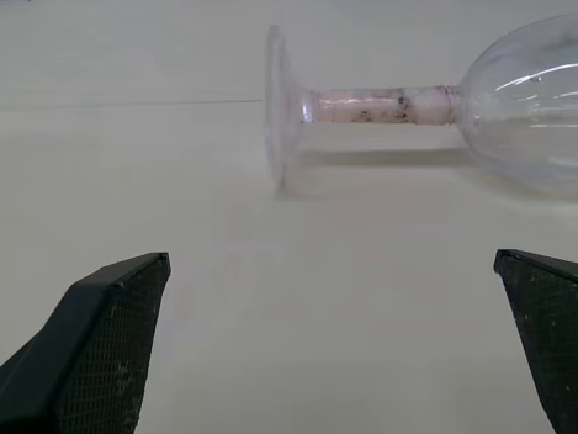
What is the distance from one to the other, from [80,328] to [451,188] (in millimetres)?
176

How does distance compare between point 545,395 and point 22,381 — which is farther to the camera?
point 545,395

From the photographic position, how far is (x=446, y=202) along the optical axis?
0.664ft

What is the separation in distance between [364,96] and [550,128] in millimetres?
82

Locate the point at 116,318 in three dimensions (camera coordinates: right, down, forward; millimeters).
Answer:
(-26, 15, 73)

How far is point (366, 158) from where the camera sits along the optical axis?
0.23 meters

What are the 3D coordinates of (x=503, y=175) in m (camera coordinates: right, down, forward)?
(0.093, -0.018, 0.211)

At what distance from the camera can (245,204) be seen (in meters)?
0.21

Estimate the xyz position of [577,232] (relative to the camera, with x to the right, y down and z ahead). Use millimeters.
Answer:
(111, 6, 187)

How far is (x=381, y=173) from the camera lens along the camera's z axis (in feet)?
0.72

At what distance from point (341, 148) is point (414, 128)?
1.56 inches

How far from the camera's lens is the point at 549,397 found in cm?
8.2

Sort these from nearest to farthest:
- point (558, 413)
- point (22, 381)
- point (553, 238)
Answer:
point (22, 381) < point (558, 413) < point (553, 238)

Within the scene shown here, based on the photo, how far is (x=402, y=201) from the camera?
8.06 inches

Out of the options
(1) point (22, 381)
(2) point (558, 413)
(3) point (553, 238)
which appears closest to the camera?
(1) point (22, 381)

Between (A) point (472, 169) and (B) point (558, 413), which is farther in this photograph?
(A) point (472, 169)

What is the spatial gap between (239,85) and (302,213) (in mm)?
131

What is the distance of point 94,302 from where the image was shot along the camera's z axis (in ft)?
0.23

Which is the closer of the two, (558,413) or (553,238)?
(558,413)

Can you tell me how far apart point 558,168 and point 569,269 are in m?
0.15

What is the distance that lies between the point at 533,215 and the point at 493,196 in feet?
0.06

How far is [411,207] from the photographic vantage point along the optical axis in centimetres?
20.2

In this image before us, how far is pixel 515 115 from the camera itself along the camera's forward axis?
0.684 ft
